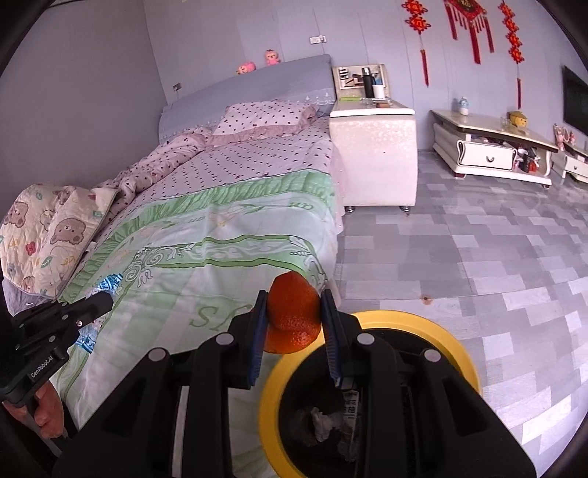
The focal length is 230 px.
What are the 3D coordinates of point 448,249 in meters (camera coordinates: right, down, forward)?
(0.778, 0.052, 0.951)

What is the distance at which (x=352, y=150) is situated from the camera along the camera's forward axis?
3.588ft

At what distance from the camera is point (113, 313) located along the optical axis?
1.405 ft

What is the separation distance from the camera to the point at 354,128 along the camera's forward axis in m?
1.027

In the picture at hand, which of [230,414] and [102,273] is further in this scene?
[102,273]

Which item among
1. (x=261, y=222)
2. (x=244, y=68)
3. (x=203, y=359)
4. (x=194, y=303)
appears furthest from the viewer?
(x=244, y=68)

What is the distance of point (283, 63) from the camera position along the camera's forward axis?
164.8 cm

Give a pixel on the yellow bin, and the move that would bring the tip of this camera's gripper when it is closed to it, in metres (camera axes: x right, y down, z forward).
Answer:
[382,318], offset (0.120, 0.074, 0.154)

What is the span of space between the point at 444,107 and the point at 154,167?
8.723ft

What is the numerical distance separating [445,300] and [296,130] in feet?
4.312

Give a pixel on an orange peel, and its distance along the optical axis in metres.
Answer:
(293, 318), 0.106 metres

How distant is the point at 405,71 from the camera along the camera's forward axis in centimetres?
151.1

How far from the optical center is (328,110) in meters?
1.631

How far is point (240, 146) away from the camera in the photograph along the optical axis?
4.924ft

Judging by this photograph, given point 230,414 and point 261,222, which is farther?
point 261,222

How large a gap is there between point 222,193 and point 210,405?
0.826 m

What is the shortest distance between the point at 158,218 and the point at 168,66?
2.473 m

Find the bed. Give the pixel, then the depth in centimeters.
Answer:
(206,235), 59.0 centimeters

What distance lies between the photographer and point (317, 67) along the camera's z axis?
1537 millimetres

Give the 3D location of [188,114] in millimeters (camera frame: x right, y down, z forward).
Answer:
(-1139, -1330, 1951)
